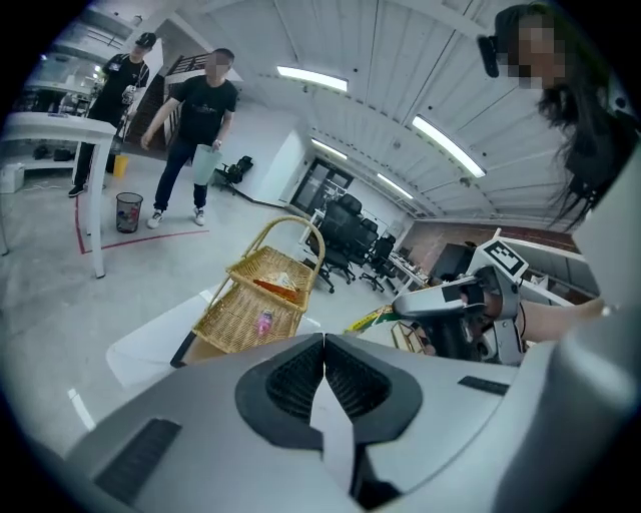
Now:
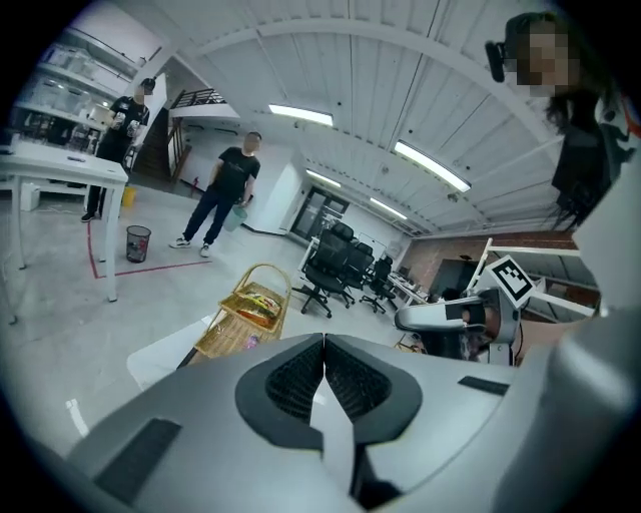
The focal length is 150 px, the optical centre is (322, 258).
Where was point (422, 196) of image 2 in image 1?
[431, 178]
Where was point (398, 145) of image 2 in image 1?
[415, 120]
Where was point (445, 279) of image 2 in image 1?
[444, 263]
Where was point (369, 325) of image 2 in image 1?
[368, 302]
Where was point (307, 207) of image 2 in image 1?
[309, 179]
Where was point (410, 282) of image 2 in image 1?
[410, 263]
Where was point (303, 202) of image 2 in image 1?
[306, 174]
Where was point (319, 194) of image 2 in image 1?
[323, 166]
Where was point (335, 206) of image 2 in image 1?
[338, 180]
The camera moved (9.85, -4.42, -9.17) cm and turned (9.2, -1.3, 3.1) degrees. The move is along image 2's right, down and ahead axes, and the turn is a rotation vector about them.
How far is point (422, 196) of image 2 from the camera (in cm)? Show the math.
In image 1: (431, 178)
Lens distortion: too large to triangulate
Depth by eye ~ 306.5 cm
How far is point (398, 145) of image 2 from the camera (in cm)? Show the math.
In image 1: (415, 120)
Lens distortion: too large to triangulate
Depth by eye ~ 165.0 cm
